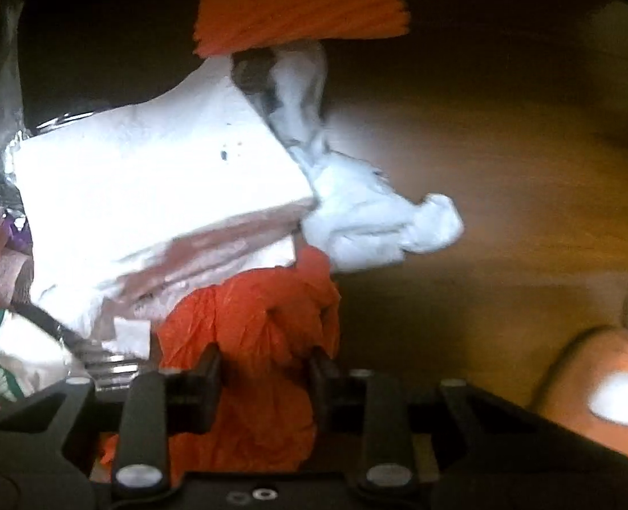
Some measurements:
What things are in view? Crumpled plastic bags, a white packet, a wooden surface, gripper jaws
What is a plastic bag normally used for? It is used for carrying or holding things.
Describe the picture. A black gripper reaches toward a crumpled orange-red plastic bag beside white and pale bags on a brown wooden surface.
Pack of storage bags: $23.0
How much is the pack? $23.0
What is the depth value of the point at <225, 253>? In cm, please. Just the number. 19.0
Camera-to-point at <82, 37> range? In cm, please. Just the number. 19.7
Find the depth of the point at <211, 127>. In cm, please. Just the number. 17.3
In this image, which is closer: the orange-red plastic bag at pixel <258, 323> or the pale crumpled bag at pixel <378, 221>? orange-red plastic bag
